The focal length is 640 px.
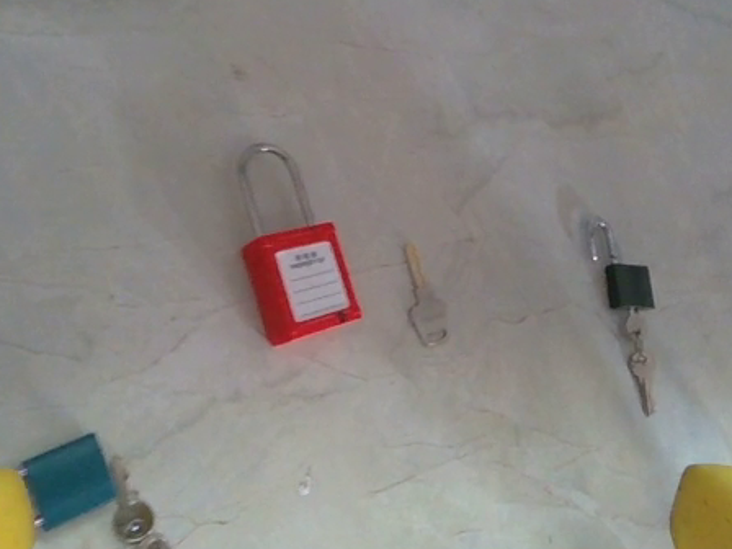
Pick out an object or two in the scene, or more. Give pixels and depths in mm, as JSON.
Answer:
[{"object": "small blue padlock", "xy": [62, 477], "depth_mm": 211}, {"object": "black padlock", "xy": [628, 286], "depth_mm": 409}, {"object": "loose silver key", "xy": [425, 311], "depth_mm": 325}, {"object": "red padlock", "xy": [299, 283], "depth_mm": 267}]

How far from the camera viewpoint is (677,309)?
1.483 feet

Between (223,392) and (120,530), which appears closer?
(120,530)

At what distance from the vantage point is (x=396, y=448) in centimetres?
29.9

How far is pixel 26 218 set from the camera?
0.232m

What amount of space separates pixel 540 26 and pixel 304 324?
0.967 feet

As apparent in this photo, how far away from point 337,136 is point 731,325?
0.350 meters

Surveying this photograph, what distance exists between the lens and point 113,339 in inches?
9.45

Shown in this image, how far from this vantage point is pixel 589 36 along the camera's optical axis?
46.9 cm

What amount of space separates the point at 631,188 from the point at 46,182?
37.7 centimetres

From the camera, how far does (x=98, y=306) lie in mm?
239

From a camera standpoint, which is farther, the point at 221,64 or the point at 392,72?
the point at 392,72

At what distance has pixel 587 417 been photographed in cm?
37.6

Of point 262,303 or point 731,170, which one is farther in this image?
point 731,170

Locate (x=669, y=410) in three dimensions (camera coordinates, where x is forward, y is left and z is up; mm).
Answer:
(421, -196, -88)

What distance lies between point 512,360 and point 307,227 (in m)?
0.146

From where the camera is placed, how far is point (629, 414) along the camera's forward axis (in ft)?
1.308

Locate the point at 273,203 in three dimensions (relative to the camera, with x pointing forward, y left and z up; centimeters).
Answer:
(29.1, 4.2, 3.2)
